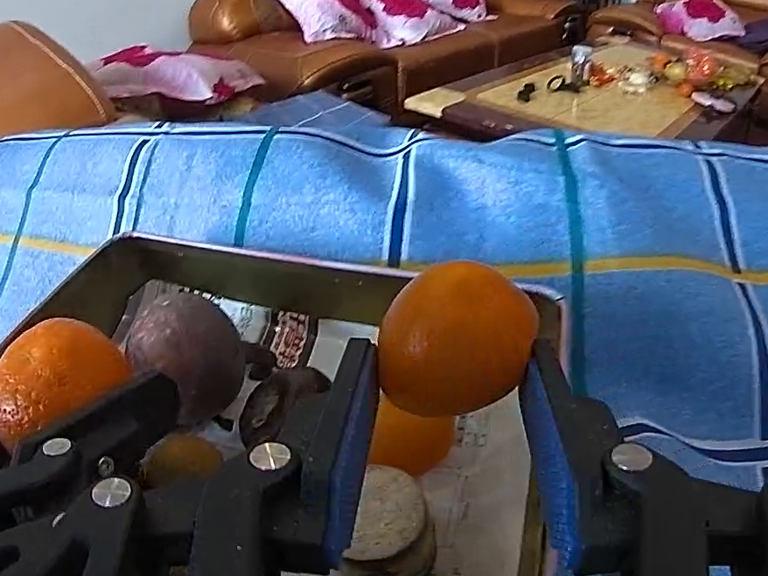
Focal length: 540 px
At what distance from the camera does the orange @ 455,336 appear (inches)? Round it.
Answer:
4 in
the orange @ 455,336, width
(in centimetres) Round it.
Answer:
3 cm
